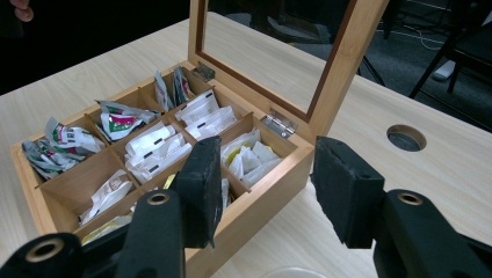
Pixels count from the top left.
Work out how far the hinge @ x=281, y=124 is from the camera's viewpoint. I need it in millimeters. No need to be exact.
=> 270
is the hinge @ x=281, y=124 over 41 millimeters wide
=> Nope
